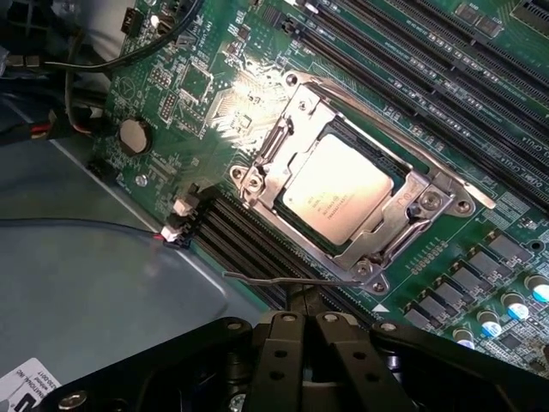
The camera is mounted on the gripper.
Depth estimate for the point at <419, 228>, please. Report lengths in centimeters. 14.9 centimeters
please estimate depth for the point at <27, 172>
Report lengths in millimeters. 193 millimeters
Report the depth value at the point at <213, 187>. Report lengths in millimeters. 192 millimeters
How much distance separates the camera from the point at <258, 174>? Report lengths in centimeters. 17.4 centimeters
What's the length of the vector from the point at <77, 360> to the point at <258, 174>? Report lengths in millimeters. 114 millimeters
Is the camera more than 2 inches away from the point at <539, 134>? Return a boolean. true
